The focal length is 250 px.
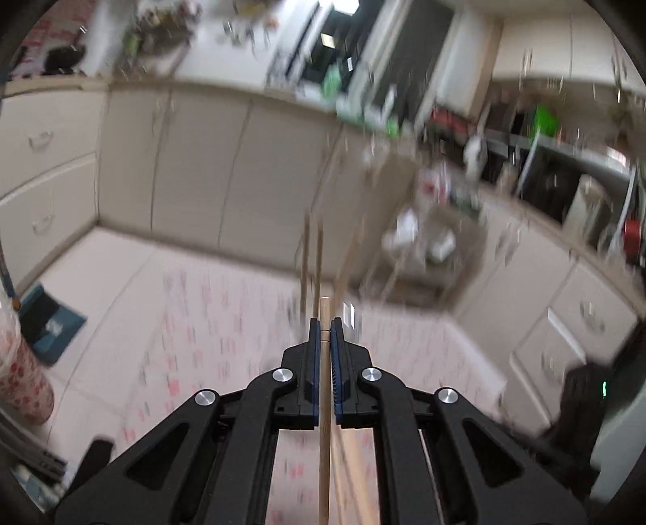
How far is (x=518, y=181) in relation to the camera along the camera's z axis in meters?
0.954

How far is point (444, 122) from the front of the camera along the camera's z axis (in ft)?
3.686

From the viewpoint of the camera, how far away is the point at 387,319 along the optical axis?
438mm

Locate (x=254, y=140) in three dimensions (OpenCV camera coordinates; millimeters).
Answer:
(-270, -492, 892)

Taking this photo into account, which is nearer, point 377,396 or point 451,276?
point 377,396

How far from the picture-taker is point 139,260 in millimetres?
913

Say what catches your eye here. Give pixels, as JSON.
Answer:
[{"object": "wooden chopstick", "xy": [324, 404]}]

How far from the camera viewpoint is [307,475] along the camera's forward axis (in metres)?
0.172

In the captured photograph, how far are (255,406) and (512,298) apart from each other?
1073 millimetres

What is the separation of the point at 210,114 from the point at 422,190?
906 millimetres

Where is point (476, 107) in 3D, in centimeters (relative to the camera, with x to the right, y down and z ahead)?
(110.6, -111.0, 126.8)

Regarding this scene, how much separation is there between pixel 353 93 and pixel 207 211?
3.920 feet

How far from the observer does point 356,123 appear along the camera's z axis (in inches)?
35.07

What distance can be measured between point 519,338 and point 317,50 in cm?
191.9

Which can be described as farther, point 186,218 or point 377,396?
point 186,218

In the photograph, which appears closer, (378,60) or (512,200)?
(512,200)

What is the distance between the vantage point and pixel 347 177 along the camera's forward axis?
3.290ft

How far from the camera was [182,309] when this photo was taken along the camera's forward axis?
293 mm
